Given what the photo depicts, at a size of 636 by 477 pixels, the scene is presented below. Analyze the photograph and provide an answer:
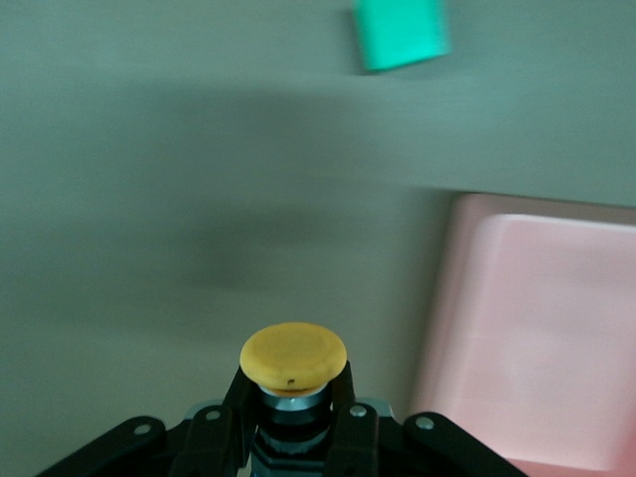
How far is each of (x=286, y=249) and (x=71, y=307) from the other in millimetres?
259

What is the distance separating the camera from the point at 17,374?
1.538 ft

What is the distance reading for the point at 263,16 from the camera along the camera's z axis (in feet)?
1.007

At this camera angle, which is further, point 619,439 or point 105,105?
point 619,439

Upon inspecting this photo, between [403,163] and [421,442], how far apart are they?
0.881 ft

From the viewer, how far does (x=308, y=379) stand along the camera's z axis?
5.15 inches

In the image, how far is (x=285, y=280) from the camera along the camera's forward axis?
0.388 meters

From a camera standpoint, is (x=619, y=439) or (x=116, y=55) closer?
(x=116, y=55)

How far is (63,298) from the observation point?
0.423 m

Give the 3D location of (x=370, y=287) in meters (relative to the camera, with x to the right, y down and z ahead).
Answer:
(0.049, 0.047, 0.382)

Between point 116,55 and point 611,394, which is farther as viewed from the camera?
point 611,394

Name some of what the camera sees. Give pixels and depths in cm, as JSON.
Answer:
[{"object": "green cube", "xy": [401, 33], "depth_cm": 25.9}, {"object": "round orange-yellow cap", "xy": [293, 357], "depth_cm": 14.1}]

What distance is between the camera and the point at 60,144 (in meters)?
0.361

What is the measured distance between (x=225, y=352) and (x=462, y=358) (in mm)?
256

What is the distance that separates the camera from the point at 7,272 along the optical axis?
418 millimetres

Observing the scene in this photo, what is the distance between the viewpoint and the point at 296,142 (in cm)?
34.0

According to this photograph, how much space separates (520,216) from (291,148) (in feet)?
0.693

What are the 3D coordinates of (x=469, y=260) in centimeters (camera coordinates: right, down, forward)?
(12.3, 1.7, 31.5)
